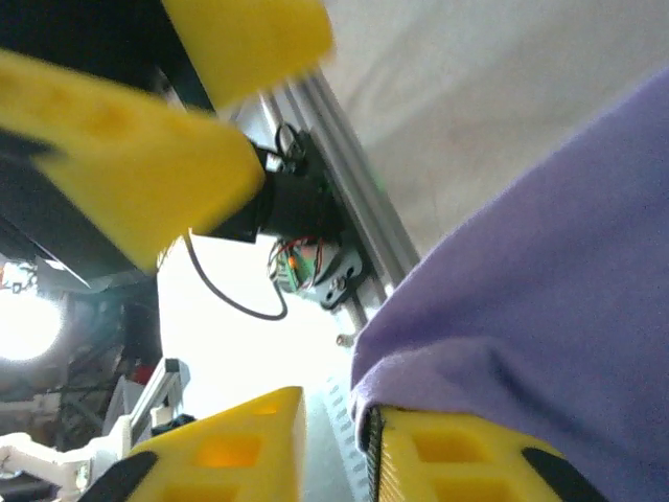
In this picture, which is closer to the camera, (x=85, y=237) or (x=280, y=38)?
(x=85, y=237)

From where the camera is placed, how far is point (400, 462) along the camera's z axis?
2.39 inches

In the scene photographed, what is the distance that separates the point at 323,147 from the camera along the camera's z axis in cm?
42.0

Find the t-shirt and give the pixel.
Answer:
(544,261)

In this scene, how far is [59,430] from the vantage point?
2398mm

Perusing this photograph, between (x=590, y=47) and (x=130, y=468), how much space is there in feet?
0.889

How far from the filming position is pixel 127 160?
0.254 ft

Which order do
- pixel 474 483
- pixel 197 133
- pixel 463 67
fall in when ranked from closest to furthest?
pixel 474 483 < pixel 197 133 < pixel 463 67

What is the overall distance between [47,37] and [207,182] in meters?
0.078

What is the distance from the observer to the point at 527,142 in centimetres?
24.1

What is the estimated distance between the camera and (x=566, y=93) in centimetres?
22.5

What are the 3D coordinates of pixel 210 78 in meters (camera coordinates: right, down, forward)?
(-0.045, -0.065, 0.154)

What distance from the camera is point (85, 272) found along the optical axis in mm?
105

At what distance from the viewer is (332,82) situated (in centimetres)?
42.2

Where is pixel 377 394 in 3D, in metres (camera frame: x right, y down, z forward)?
(0.010, 0.028, 0.082)

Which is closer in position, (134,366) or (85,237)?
(85,237)

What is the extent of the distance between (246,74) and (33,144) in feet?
0.289

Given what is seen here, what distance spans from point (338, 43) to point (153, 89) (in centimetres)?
31.2
